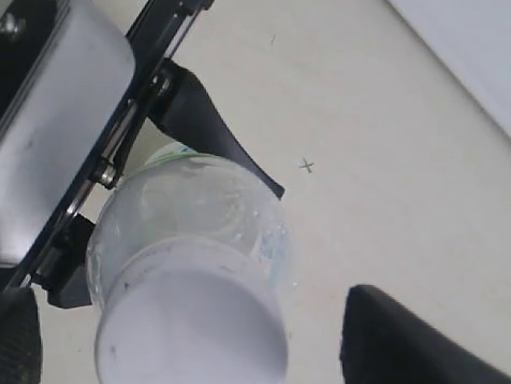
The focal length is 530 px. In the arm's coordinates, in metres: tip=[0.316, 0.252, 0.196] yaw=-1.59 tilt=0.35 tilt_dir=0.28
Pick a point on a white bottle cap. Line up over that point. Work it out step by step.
White bottle cap: pixel (192, 354)
Where the gripper would land: (194, 327)
Offset right in the image ~ 0.000 m
Offset up in the image ~ -0.002 m
Image right, in the arm's axes = (cos(yaw), sin(yaw)) = (cos(-1.59), sin(-1.59)) = (-0.019, -1.000)
Image up, in the arm's axes = (-sin(yaw), cos(yaw)) = (1.000, -0.019)
Move = offset right * image right + offset up * image up = 0.000 * (-0.019, -1.000) + (-0.002) * (1.000, -0.019) = (-0.002, 0.000) m
New position = tip + move = (0.316, 0.252) + (-0.002, 0.000) = (0.314, 0.252) m
Length of the move = sqrt((-0.002)**2 + 0.000**2) = 0.002 m
Lined up to begin with (within 0.02 m)? 0.002 < 0.02, so yes
